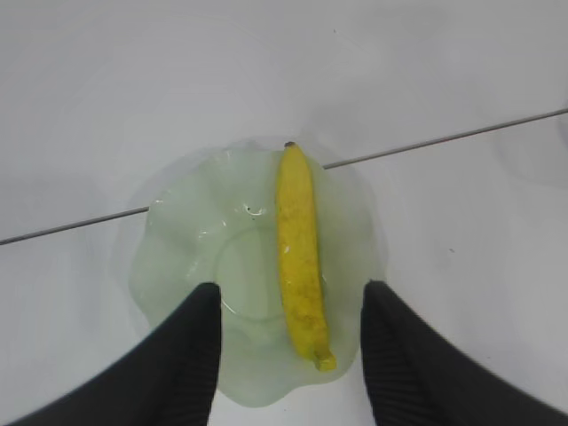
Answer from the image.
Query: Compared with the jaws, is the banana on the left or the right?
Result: right
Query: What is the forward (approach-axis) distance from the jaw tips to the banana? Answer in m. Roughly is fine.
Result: 0.25 m
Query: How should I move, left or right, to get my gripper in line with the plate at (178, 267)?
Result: left
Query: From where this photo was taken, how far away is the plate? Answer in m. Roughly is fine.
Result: 0.40 m
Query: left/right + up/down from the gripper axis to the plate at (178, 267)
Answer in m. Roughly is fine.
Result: left: 0.10 m, down: 0.13 m
